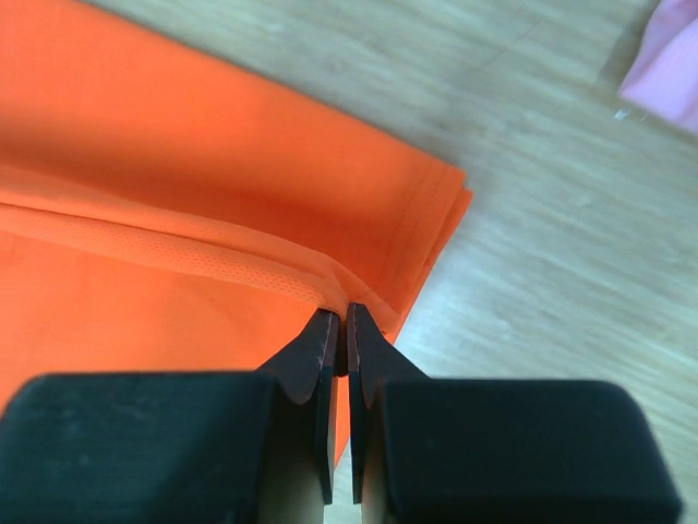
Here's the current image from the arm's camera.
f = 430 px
Query: camera to the spot at [175, 273] distance pls
(in inches)
Result: 8.6 inches
Query: Judging from the image, how far is the spot at [12, 255] from the spot at [237, 91] in inches?
Result: 5.9 inches
Query: Tell me if the spot at [12, 255] is farther away than the spot at [396, 102]. Return a boolean.
Result: true
